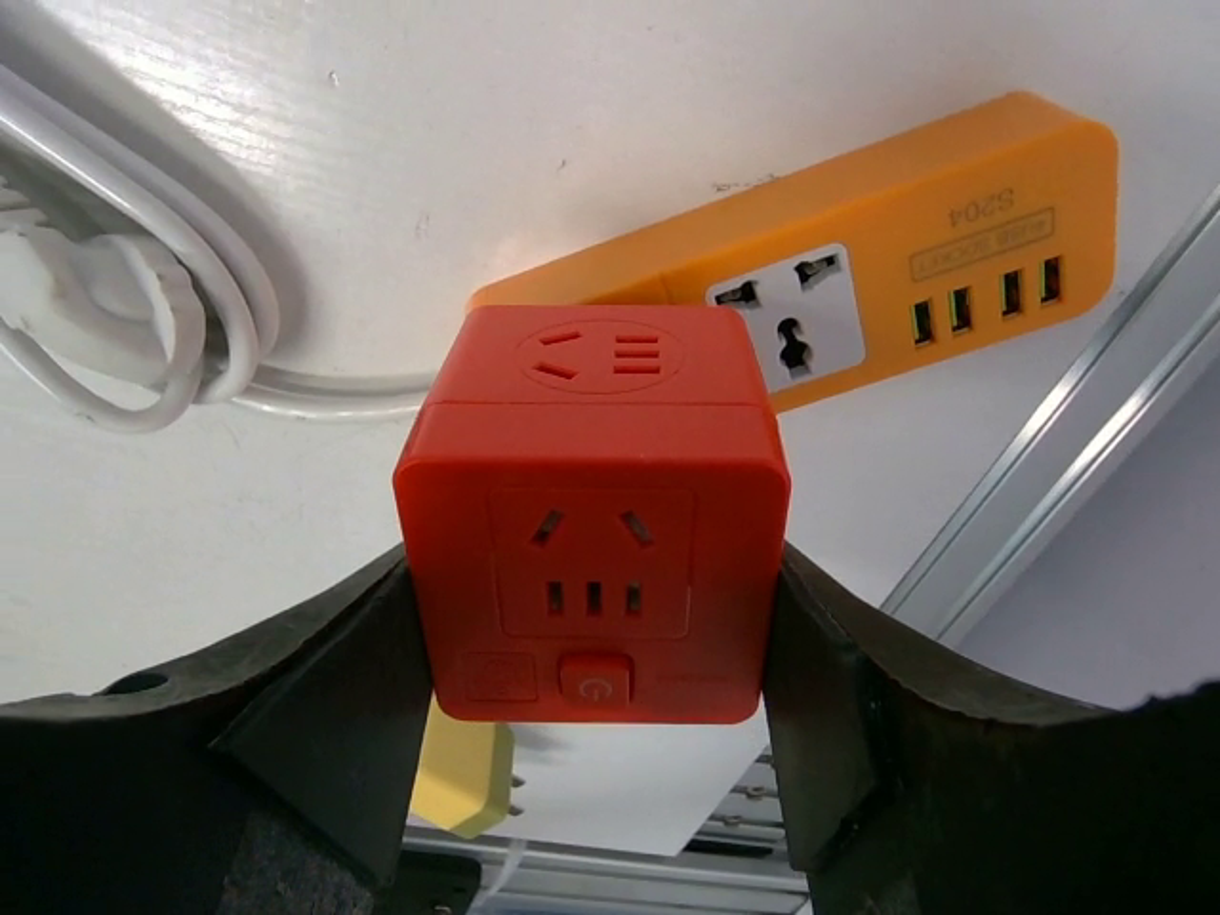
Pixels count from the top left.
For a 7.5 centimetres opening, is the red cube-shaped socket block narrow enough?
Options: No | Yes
Yes
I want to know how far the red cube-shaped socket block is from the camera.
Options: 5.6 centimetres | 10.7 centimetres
10.7 centimetres
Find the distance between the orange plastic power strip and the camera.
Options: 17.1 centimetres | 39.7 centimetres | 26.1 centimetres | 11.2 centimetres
17.1 centimetres
